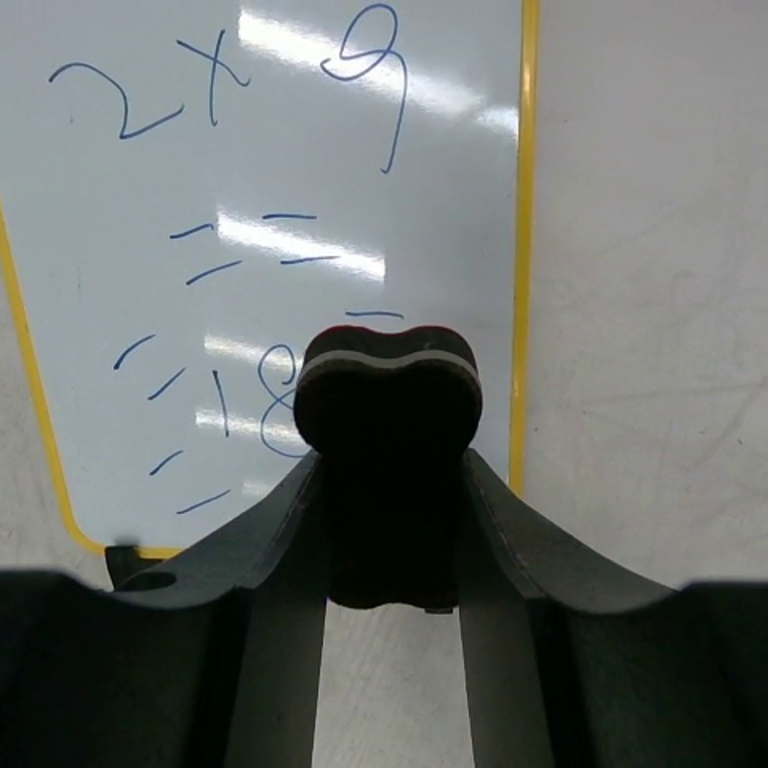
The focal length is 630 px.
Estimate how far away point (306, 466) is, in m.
0.130
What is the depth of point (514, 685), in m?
0.077
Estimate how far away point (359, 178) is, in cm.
23.0
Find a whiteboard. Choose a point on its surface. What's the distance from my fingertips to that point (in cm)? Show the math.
Where the fingertips would meet: at (391, 466), depth ≈ 14.9 cm
Whiteboard: at (223, 180), depth ≈ 23.3 cm
Ahead = object depth − fingertip depth = 23.3 − 14.9 = 8.4 cm
Right of the fingertips ≈ -6.4 cm
Down from the fingertips ≈ -9.7 cm
Distance = √(ahead² + right² + down²) = √(8.4² + (-6.4)² + (-9.7)²) = 14.3 cm
